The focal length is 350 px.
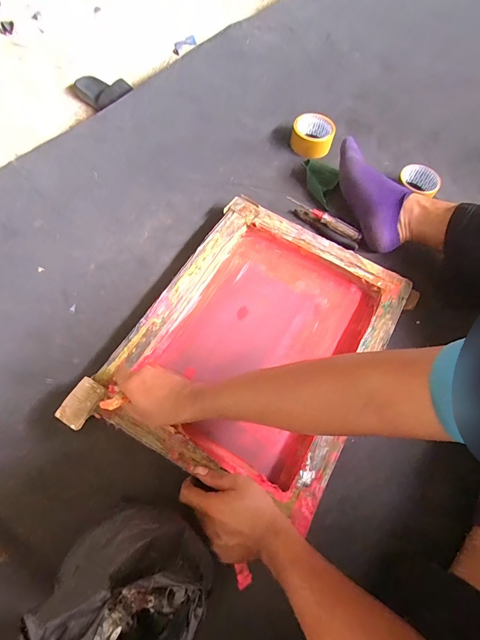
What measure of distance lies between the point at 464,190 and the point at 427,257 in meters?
0.261

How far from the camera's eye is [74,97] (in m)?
1.014

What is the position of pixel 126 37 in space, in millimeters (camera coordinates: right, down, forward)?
(-365, -913, 1124)

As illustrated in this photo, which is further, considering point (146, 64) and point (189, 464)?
point (146, 64)

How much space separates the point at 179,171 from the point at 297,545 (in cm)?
69.9

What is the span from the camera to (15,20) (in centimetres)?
114.4

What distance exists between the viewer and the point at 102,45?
1.110m

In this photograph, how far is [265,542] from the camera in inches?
16.58

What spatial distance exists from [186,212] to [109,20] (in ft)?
3.462

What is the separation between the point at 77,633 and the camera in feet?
0.987

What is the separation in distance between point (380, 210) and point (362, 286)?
5.67 inches

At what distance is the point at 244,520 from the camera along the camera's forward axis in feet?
1.416

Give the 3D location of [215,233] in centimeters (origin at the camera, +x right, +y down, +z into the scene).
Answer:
(-4.6, -16.2, 65.3)

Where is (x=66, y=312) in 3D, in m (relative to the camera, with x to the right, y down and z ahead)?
(-0.307, -0.013, 0.617)

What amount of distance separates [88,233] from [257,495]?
549 mm

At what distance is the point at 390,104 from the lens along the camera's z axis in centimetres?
91.9

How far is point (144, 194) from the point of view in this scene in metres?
0.715

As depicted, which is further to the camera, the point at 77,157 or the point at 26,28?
the point at 26,28

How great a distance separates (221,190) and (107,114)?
305mm

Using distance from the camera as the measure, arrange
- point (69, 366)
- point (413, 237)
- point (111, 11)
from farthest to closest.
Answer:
point (111, 11) > point (413, 237) > point (69, 366)

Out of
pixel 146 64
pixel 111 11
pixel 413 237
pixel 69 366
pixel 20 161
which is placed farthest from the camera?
pixel 111 11

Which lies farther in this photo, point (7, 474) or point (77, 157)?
point (77, 157)

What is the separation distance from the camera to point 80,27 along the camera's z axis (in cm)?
119.3
